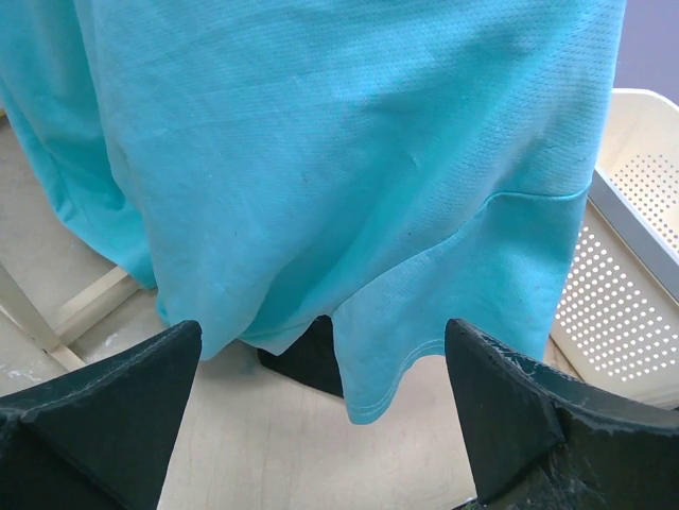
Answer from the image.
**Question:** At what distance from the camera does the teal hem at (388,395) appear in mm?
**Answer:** about 229 mm

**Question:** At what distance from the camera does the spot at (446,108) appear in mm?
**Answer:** about 138 mm

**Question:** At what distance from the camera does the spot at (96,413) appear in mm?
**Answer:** about 84 mm

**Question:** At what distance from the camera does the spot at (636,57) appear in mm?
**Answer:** about 792 mm

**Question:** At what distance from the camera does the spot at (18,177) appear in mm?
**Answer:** about 454 mm

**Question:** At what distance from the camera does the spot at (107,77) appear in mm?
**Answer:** about 191 mm

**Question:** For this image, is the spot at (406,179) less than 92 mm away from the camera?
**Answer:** no

